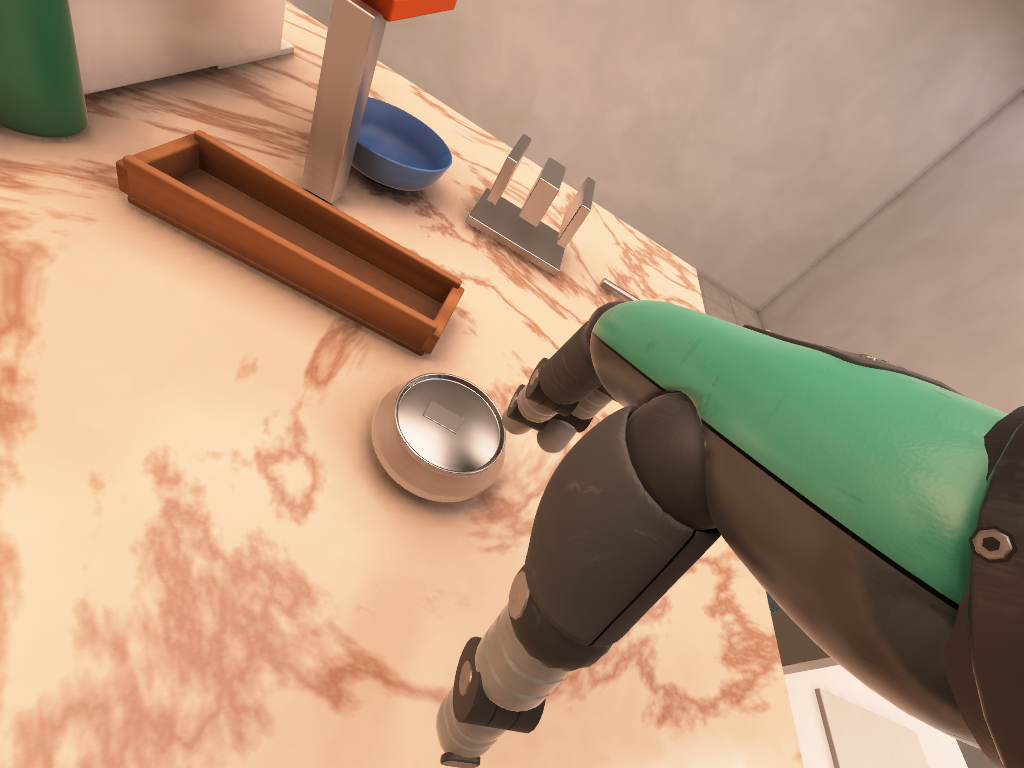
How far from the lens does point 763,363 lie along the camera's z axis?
8.5 centimetres

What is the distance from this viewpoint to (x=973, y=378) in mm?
2007

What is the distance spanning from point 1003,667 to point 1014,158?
3.64 meters

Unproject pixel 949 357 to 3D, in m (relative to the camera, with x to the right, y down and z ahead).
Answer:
(2.097, -0.127, 2.142)

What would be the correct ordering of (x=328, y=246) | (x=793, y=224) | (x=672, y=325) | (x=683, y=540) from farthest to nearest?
(x=793, y=224) > (x=328, y=246) > (x=672, y=325) > (x=683, y=540)

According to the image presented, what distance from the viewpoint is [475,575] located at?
26.3 centimetres

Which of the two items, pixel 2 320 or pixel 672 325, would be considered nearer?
pixel 672 325

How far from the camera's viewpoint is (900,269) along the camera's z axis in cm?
262.5

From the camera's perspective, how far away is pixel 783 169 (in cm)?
294.4

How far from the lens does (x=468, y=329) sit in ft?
1.29

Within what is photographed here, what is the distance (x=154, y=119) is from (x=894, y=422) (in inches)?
20.08

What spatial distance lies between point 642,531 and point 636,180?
3509 mm

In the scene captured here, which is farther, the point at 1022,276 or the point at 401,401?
the point at 1022,276

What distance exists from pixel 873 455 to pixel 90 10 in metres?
0.50

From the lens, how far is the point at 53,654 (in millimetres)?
168

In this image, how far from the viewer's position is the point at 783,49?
8.374 ft

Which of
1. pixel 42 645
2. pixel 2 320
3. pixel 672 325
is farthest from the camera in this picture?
pixel 2 320

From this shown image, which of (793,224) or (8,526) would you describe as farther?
(793,224)

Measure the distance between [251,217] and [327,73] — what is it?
0.12 metres

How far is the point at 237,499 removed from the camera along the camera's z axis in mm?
228

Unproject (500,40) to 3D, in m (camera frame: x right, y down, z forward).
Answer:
(-0.072, -2.137, 2.781)

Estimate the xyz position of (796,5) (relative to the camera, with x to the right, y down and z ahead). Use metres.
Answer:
(1.543, -2.053, 2.424)

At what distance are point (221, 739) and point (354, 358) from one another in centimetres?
21.1
